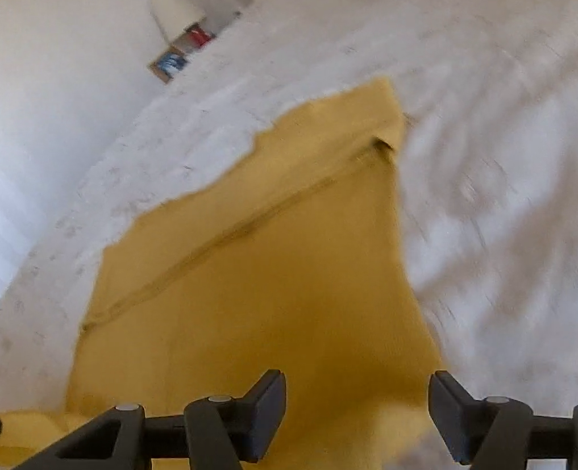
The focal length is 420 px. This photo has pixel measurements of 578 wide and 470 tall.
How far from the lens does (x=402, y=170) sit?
28.1 cm

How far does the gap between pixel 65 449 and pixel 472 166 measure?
246 mm

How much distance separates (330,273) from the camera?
247mm

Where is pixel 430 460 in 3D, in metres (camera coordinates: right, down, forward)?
(0.054, 0.089, 0.144)

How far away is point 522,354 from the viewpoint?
148 mm

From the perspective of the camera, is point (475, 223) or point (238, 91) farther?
point (238, 91)

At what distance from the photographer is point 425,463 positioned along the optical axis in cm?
14.4

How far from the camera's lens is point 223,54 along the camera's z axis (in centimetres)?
101.2

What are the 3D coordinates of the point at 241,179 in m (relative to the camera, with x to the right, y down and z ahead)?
(-0.047, -0.054, 0.412)

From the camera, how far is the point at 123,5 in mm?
1625

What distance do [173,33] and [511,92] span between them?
1671 mm

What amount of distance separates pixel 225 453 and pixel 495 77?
0.320m

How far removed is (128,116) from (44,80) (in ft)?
1.392

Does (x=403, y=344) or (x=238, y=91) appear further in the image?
(x=238, y=91)

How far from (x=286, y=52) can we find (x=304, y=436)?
0.654 m

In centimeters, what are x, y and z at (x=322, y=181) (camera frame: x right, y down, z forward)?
(2.5, -4.1, 32.1)

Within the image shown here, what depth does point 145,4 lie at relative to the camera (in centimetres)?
169.1

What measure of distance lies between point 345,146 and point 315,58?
0.982ft

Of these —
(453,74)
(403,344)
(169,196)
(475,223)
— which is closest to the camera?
(403,344)

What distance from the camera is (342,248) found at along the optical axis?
25.5 cm

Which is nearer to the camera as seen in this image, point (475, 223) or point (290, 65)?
point (475, 223)

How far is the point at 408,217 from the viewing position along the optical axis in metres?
0.244

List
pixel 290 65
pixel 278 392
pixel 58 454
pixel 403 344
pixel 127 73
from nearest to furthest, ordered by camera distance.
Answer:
pixel 58 454, pixel 278 392, pixel 403 344, pixel 290 65, pixel 127 73
